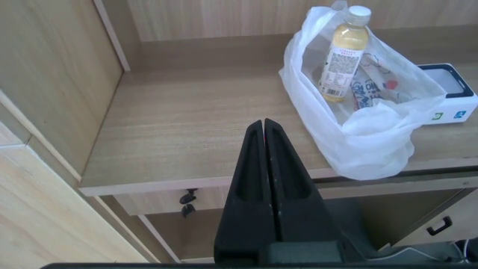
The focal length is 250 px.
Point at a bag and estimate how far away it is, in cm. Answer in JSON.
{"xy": [361, 128], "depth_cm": 35.9}
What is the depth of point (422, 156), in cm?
43.9
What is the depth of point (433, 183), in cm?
53.3
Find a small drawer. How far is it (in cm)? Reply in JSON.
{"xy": [158, 202], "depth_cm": 46.7}
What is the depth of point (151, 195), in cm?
44.6
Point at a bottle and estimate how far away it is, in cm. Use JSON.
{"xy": [351, 34], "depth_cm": 42.5}
